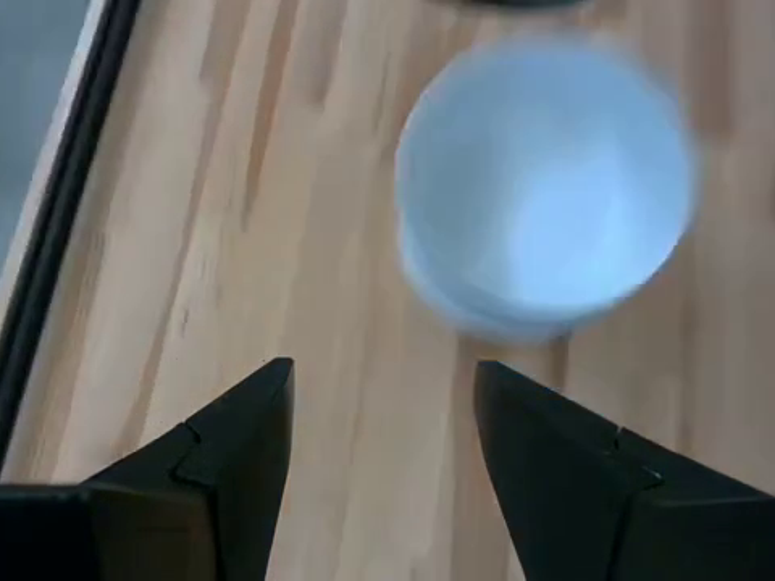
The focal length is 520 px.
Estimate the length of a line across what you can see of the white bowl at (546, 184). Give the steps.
Real span ≈ 16.4 cm
Edges: (396, 197), (695, 176)
Span in the image = √((695 - 396)² + (197 - 176)²) = 300 px
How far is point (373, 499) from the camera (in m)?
0.38
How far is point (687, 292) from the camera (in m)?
0.42
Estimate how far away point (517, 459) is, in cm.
8.7
